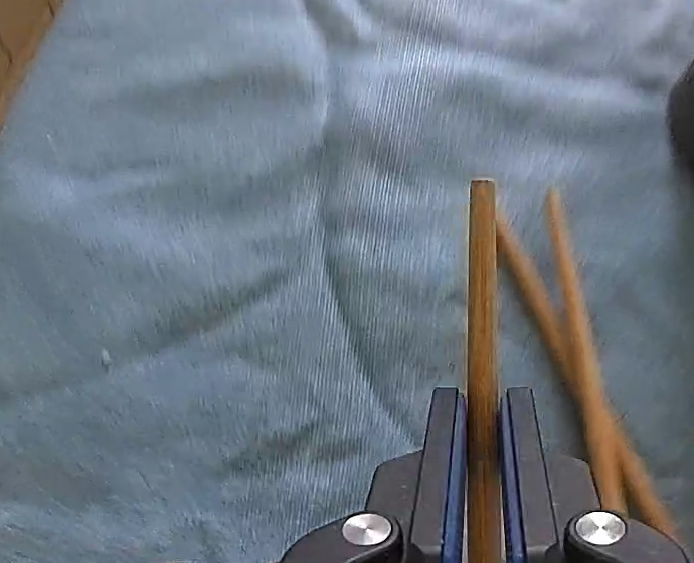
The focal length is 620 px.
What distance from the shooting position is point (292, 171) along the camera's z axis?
228mm

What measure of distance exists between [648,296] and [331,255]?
0.394 ft

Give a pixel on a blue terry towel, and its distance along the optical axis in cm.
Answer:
(247, 141), 23.1 cm

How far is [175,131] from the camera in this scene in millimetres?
232

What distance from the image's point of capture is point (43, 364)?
0.20 metres

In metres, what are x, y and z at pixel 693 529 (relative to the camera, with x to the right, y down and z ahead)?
(0.120, 0.093, 0.186)

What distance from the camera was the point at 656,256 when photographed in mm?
221

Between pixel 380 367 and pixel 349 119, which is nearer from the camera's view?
pixel 380 367

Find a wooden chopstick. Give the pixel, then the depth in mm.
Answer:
(481, 302), 129 mm

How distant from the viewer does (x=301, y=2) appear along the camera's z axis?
25.6 centimetres

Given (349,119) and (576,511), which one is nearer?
(576,511)

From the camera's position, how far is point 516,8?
26.0 centimetres

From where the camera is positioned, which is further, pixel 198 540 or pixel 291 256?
pixel 291 256

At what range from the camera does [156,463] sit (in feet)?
0.63

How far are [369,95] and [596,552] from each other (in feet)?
0.67

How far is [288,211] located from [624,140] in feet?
0.47

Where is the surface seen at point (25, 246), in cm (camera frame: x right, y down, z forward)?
(-12.5, -1.1, 21.4)

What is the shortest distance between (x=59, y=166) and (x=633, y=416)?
23.7 centimetres

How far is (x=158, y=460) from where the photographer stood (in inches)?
7.58
